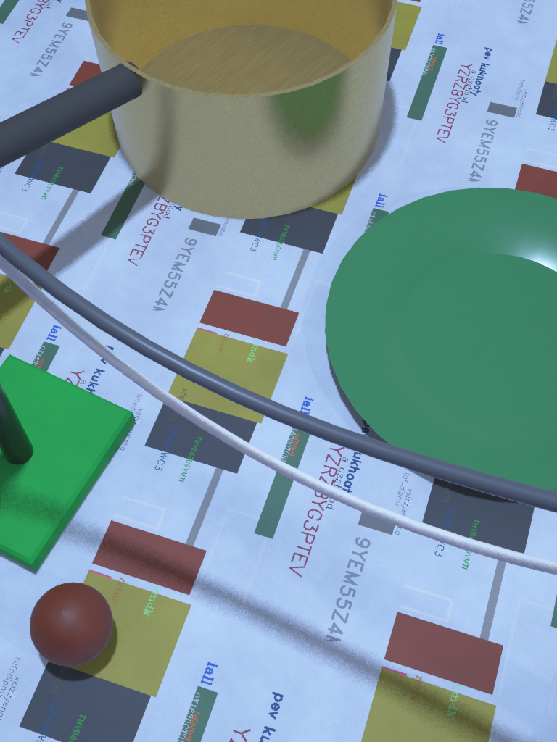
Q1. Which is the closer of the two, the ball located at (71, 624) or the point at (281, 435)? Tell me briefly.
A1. The ball located at (71, 624) is closer to the camera.

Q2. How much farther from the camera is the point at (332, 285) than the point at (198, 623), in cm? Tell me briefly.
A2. The gap is 9.5 cm.

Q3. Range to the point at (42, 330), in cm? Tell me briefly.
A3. It's roughly 63.8 cm from the lens.

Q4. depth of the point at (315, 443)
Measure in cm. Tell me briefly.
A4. It's about 59.5 cm away.

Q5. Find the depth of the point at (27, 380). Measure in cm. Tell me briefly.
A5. Close to 60.2 cm.

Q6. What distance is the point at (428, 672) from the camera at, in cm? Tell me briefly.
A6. It's about 52.6 cm away.

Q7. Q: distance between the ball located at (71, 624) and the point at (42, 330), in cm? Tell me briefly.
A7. approx 21.3 cm

